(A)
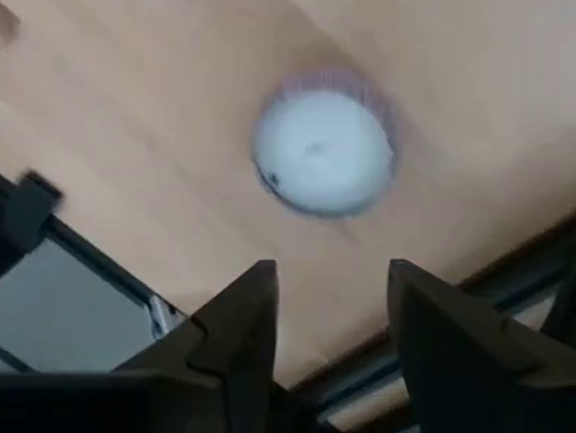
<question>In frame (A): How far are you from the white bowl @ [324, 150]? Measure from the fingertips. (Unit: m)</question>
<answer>0.090 metres.</answer>
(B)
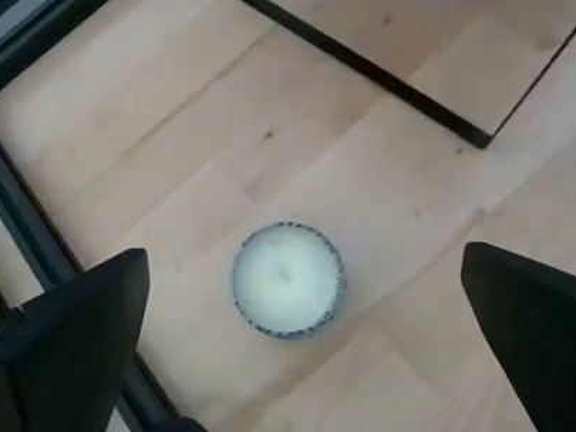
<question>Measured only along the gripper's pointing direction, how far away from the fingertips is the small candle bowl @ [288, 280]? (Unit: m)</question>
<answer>0.121 metres.</answer>
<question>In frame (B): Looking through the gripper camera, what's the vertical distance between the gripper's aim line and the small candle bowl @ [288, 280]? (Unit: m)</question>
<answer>Down: 0.081 metres.</answer>
